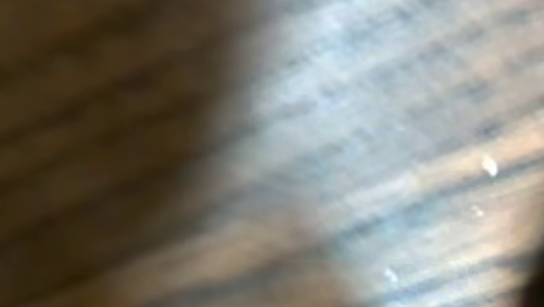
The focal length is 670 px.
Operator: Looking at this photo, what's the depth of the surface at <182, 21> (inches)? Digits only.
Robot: 2.9
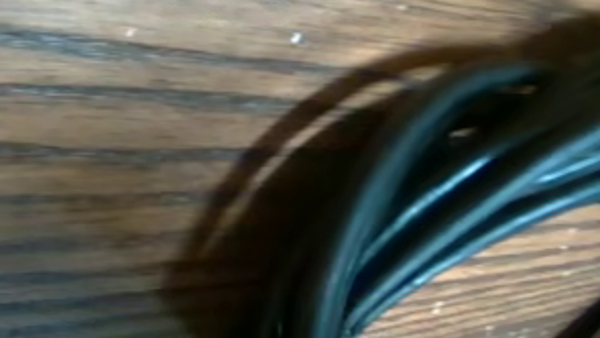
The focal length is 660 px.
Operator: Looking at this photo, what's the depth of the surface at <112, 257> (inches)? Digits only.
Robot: 3.1
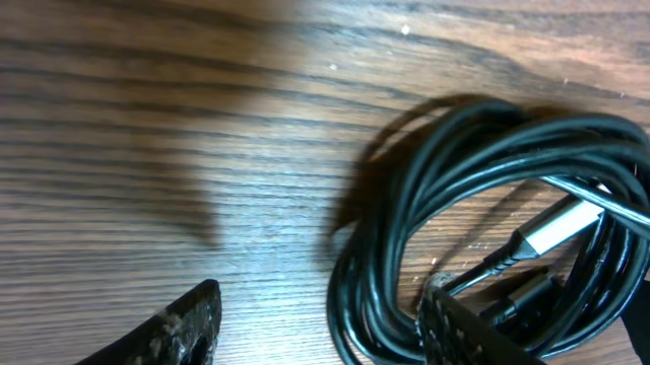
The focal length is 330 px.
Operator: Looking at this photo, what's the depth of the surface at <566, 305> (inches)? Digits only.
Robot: 5.4
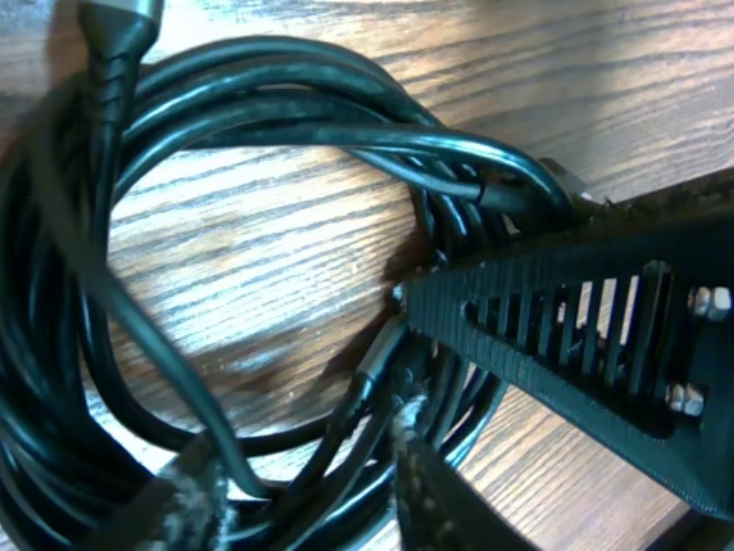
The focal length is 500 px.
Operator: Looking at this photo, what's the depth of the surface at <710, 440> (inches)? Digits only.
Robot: 4.1
